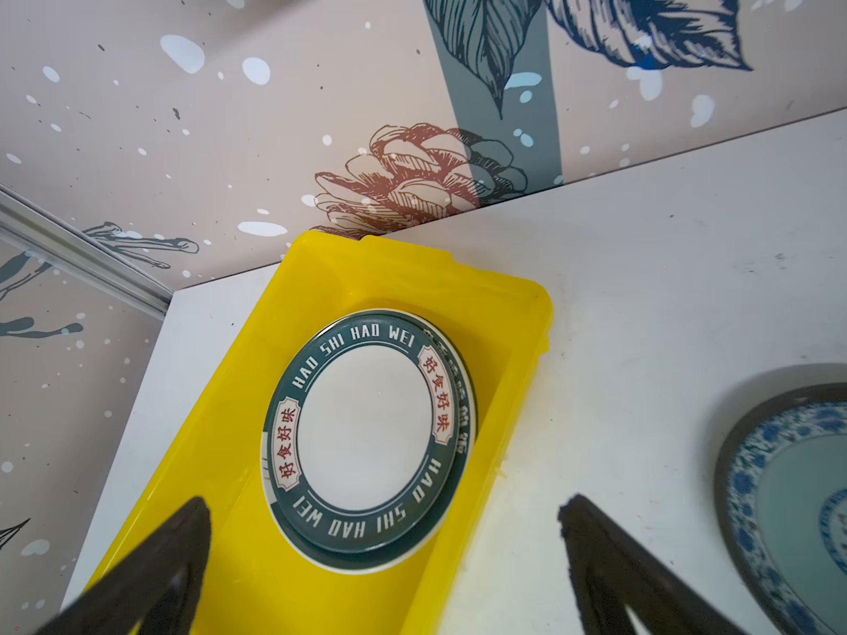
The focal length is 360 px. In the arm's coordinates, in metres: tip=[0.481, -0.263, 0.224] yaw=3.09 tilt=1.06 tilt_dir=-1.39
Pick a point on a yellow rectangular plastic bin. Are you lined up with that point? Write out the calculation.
Yellow rectangular plastic bin: pixel (510, 308)
Where the gripper would land if it went straight down: (470, 526)
Offset right in the picture ≈ 0.041 m
Offset up in the picture ≈ 0.120 m
Picture right, in the arm's axes = (cos(yaw), sin(yaw)) = (cos(3.09), sin(3.09)) = (-0.999, 0.052)
Picture up, in the arm's axes = (-sin(yaw), cos(yaw)) = (-0.052, -0.999)
Move = offset right · picture right + offset up · picture up = 0.041 · (-0.999, 0.052) + 0.120 · (-0.052, -0.999) = (-0.047, -0.118) m
Target = tip + move = (0.481, -0.263) + (-0.047, -0.118) = (0.434, -0.381) m
Distance to move = √((-0.047)² + (-0.118)²) = 0.127 m
Lined up (within 0.02 m)? 0.127 ≥ 0.02, so no
